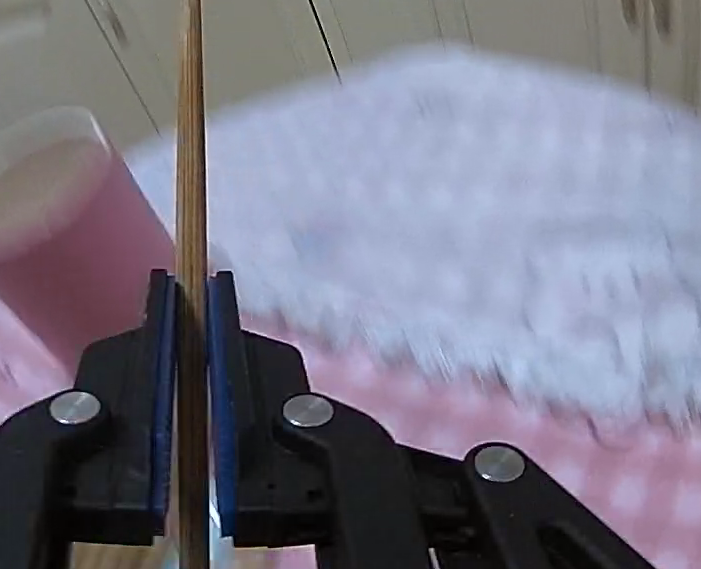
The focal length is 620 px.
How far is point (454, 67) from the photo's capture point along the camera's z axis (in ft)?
1.21

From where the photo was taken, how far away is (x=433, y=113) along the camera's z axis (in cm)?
34.6

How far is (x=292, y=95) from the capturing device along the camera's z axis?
1.313 ft

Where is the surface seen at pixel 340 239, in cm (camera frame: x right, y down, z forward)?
(-0.5, -2.2, 30.5)

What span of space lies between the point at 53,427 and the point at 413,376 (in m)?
0.19

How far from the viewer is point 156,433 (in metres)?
0.08

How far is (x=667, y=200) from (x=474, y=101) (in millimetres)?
132

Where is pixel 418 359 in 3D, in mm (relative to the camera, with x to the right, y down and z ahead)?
(28, 31, 252)

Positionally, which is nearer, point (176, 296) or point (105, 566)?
point (176, 296)

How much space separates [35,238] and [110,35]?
3.209 ft

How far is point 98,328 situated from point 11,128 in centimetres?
95.6

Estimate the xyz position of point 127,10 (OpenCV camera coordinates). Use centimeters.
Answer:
(-40.2, -50.1, 100.3)

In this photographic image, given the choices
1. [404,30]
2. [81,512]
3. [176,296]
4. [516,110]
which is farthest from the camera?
[404,30]

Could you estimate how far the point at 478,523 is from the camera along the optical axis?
0.243 ft

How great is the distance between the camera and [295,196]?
33.5 centimetres

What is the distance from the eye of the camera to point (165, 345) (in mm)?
100

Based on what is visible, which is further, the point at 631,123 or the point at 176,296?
the point at 631,123

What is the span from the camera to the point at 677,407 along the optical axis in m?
0.20

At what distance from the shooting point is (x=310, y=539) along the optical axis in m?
0.08

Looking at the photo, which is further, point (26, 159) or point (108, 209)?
point (26, 159)

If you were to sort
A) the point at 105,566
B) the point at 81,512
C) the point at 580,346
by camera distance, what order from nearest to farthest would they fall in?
1. the point at 81,512
2. the point at 105,566
3. the point at 580,346

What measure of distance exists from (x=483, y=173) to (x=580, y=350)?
0.11 m

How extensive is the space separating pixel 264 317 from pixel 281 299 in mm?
11
